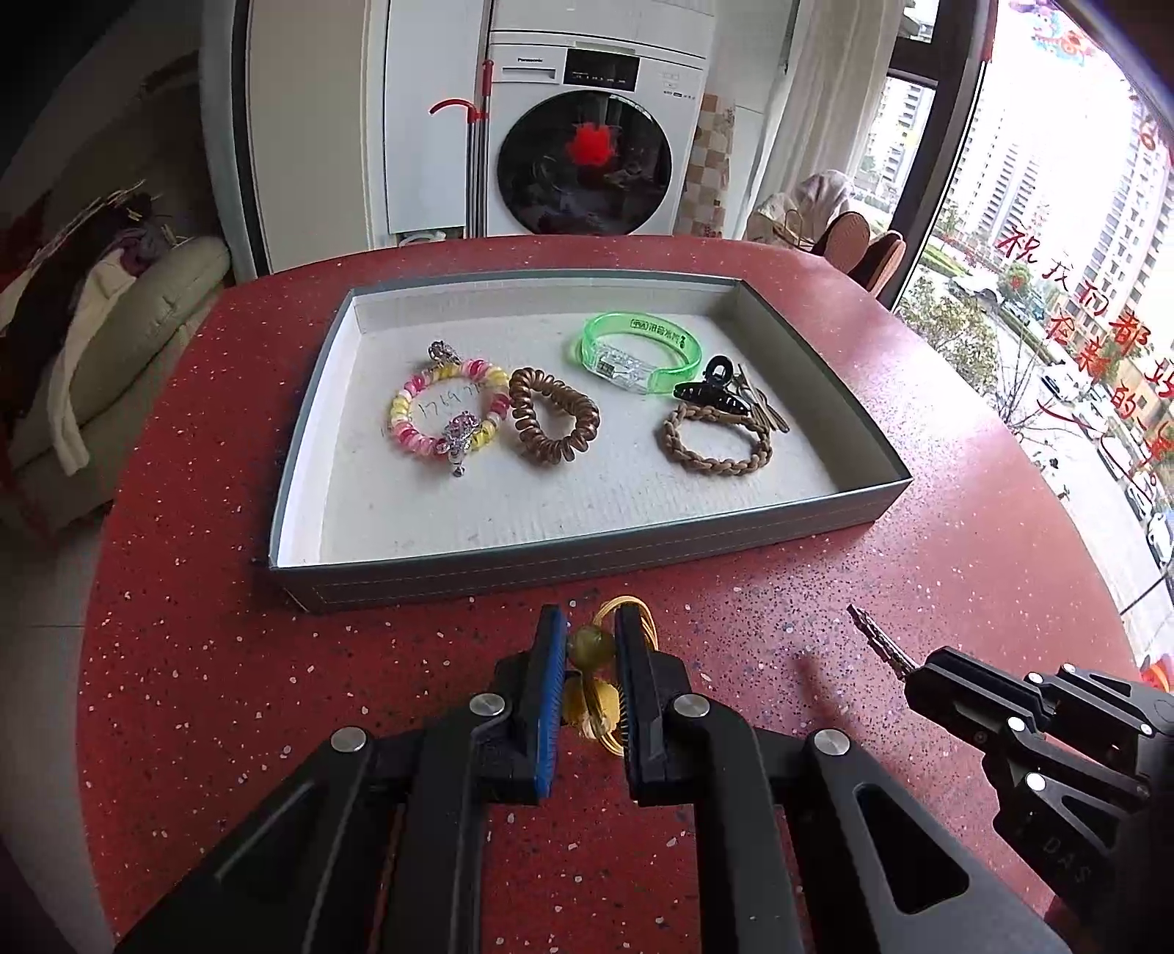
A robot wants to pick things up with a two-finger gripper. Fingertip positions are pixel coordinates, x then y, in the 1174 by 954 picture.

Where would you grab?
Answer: [[494, 393], [611, 459]]

